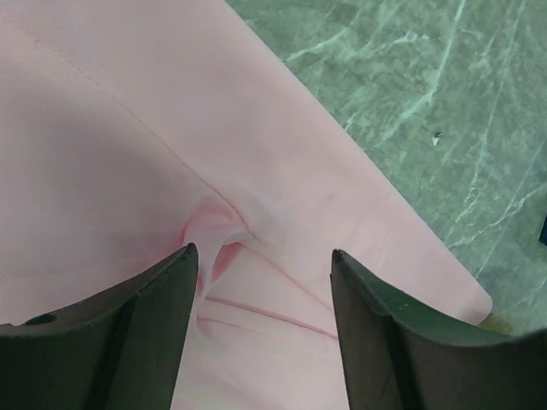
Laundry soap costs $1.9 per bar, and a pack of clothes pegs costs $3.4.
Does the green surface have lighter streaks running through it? Yes, it has pale, vein-like streaks.
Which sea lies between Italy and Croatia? The Adriatic Sea
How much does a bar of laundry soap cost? A bar of laundry soap costs $1.9.
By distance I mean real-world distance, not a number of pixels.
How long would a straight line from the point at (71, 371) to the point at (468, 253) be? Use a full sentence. The segment joining the point at (71, 371) and the point at (468, 253) has a length of 17.2 in.
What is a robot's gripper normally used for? It is used to grasp, hold and move objects.
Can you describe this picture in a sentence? A piece of pale pink fabric with a bunched-up fold lies on a green marbled surface, with two dark gripper fingers at the bottom of the view.
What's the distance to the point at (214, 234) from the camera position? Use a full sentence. The point at (214, 234) is at a depth of 8.1 in.
